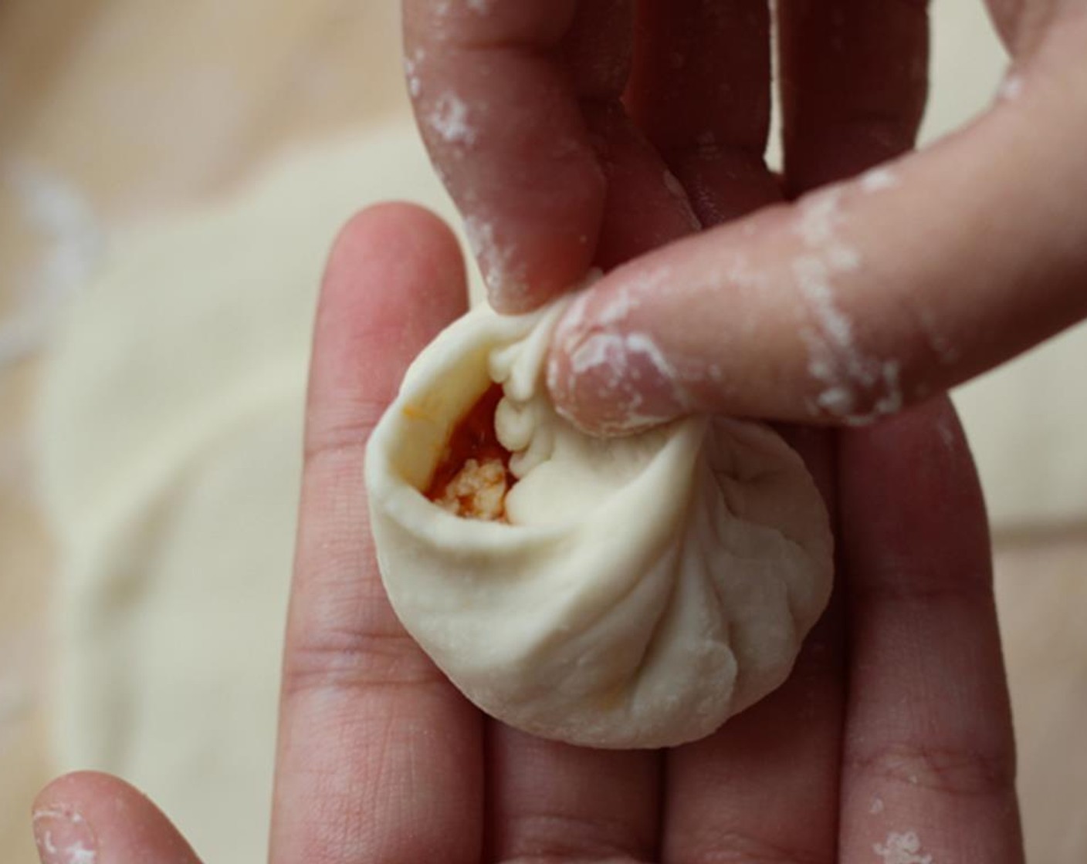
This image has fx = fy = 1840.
Determine whether the white dough near column 594, row 553 is narrower than 3 centimetres.
Options: No | Yes
-> No
What's the camera's distance to the white dough near column 594, row 553?
Options: 54.8 centimetres | 16.2 centimetres | 29.8 centimetres
-> 16.2 centimetres
